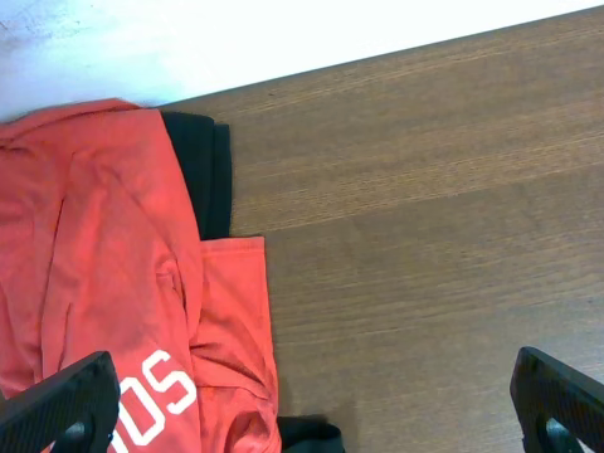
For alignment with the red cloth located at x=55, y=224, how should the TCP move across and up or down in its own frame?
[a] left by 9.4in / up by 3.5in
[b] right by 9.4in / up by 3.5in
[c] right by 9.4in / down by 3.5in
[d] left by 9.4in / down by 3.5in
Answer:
[d] left by 9.4in / down by 3.5in
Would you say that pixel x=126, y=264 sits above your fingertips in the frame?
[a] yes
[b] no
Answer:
[a] yes
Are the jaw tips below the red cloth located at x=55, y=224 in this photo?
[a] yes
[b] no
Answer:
[a] yes
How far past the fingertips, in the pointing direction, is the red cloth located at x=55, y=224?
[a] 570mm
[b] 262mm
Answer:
[b] 262mm
